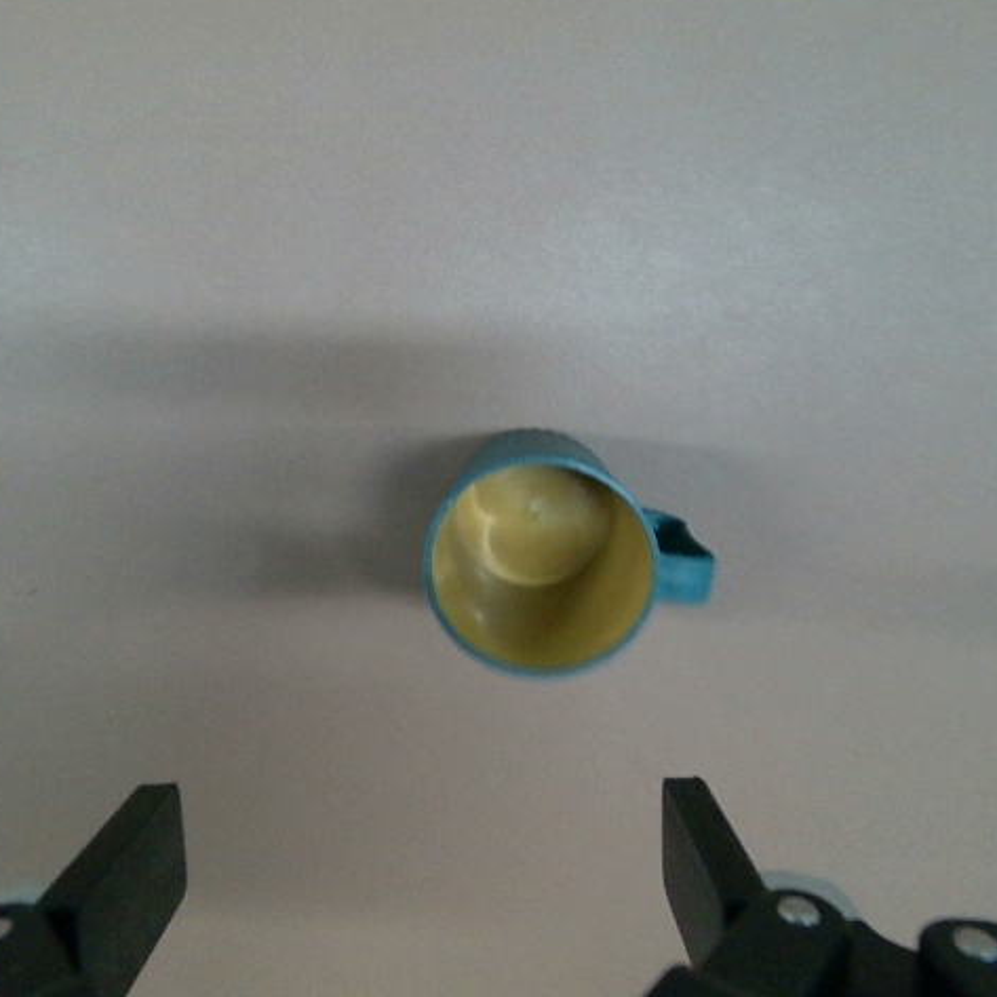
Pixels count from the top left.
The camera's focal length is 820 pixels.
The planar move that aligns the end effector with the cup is 0.044 metres to the right and 0.001 metres up.
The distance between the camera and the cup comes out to 0.380 metres.
